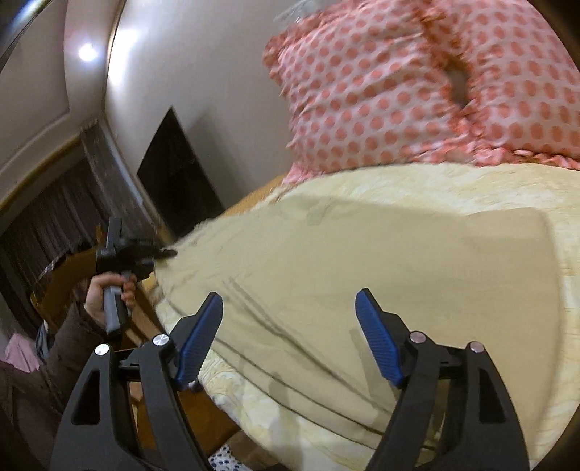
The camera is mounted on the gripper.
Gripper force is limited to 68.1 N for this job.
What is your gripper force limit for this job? My gripper force limit is 68.1 N.
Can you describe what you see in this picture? A beige blanket lies across a bed with pink patterned pillows, while a person in a dark sleeve holds a black gripping tool near the blanket's far corner.
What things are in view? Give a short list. Bed, beige blanket, pink patterned pillows, dark screen, person's hand, black grippers
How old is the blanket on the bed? Can't tell from the photo.
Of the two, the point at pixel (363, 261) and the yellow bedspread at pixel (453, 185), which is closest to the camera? Of the two, the point at pixel (363, 261) and the yellow bedspread at pixel (453, 185), the one nearest the camera is the point at pixel (363, 261).
